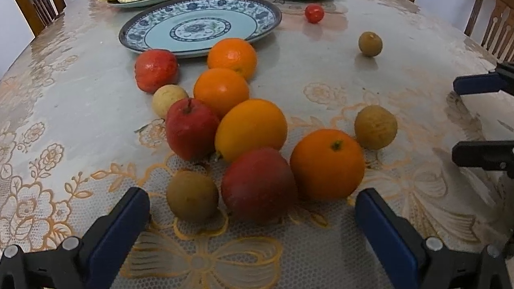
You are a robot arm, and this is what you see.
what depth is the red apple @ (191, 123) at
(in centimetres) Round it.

12cm.

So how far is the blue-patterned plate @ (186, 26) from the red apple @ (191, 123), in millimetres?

186mm.

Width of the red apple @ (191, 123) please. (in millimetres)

26mm.

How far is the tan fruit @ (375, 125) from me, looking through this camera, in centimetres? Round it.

12cm.

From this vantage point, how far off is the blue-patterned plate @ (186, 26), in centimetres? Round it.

26cm.

